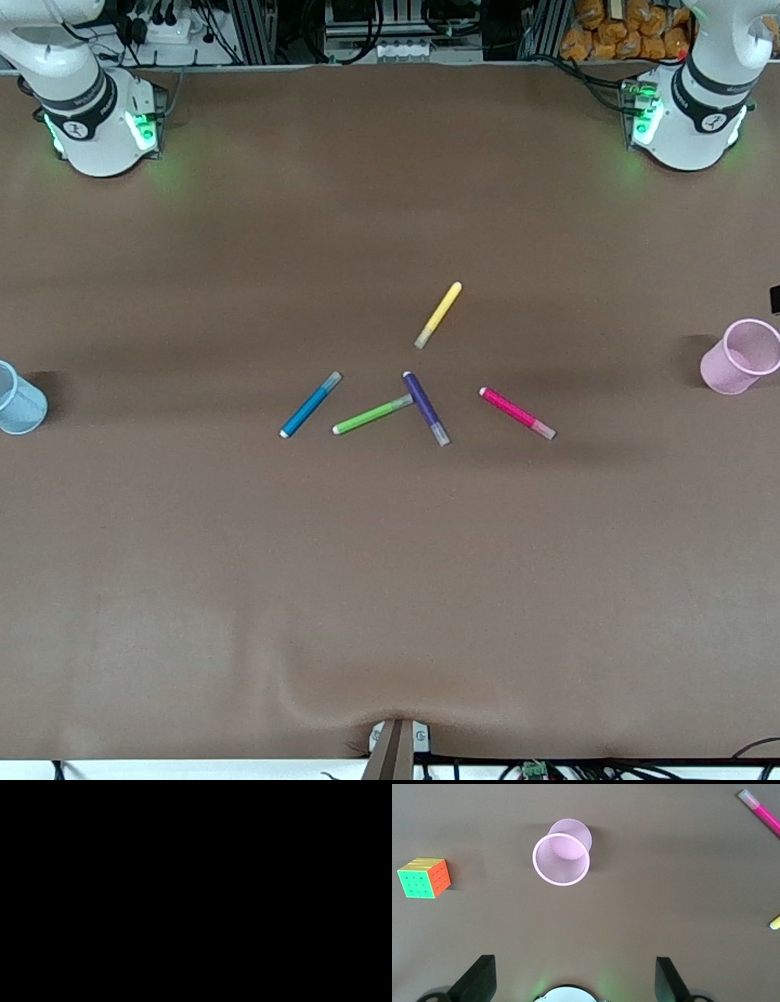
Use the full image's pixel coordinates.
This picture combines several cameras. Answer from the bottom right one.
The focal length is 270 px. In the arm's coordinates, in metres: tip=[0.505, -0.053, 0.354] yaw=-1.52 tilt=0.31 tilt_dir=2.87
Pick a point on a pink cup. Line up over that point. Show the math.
Pink cup: pixel (562, 853)
Where the gripper would land: (606, 831)
Error right in the image ≈ -0.083 m
Error up in the image ≈ -0.040 m
Image right, in the arm's axes = (cos(yaw), sin(yaw)) = (cos(-1.52), sin(-1.52)) = (0.051, -0.999)
Image up, in the arm's axes = (-sin(yaw), cos(yaw)) = (0.999, 0.051)
Move = error right * image right + error up * image up = -0.083 * (0.051, -0.999) + (-0.040) * (0.999, 0.051) = (-0.044, 0.081) m
Goal = tip + move = (0.505, -0.053) + (-0.044, 0.081) = (0.461, 0.028) m
Length of the move = sqrt((-0.044)^2 + 0.081^2) = 0.092 m
Lined up already (within 0.02 m)? 0.092 >= 0.02, so no
